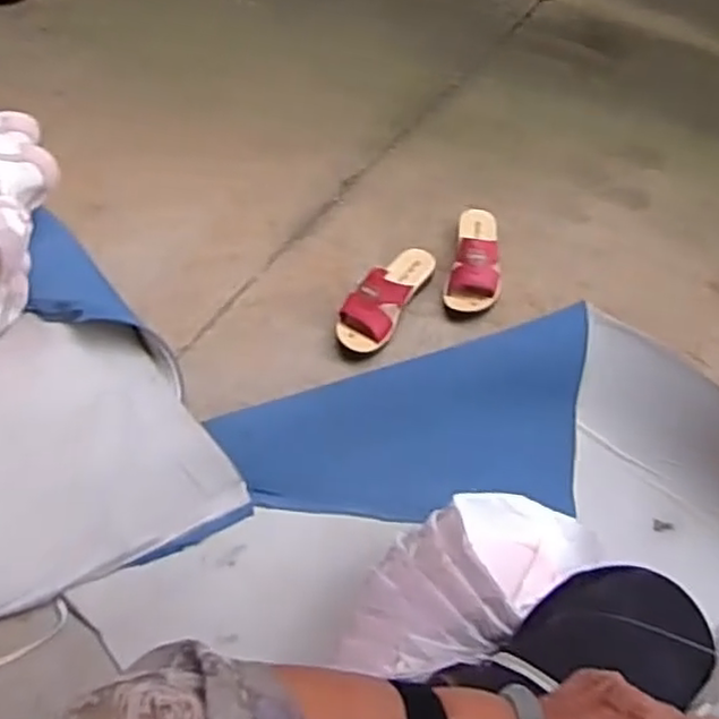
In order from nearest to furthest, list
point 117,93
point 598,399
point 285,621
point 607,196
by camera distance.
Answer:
point 285,621 < point 598,399 < point 607,196 < point 117,93

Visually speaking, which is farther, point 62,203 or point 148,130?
point 148,130

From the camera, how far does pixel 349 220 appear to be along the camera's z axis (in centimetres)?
135.8

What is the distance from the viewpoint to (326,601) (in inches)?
36.58

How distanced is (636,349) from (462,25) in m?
1.05

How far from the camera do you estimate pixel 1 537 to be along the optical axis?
106.2 centimetres

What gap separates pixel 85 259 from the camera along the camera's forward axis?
119.3 centimetres

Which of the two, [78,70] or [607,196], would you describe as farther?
[78,70]

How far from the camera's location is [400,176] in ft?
4.78

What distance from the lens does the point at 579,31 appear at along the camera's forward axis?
190.5cm

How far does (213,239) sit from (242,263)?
0.282ft

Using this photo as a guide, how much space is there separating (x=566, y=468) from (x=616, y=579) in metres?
0.50

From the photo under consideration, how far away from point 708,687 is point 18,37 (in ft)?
5.90

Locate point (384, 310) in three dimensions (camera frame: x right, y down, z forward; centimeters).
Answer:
(4.0, -8.0, 117.5)

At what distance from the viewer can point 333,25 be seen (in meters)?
1.79

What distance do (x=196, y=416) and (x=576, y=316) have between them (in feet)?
1.90

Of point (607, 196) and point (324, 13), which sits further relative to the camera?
point (324, 13)

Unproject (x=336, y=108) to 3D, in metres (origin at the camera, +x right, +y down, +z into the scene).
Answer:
(-0.048, -0.556, 1.610)

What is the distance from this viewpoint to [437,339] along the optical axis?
1.19 metres

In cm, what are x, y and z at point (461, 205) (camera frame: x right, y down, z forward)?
(19.6, -29.9, 141.1)

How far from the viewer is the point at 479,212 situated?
4.330 ft

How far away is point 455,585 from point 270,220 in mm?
782

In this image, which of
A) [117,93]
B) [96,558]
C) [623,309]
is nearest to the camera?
[96,558]
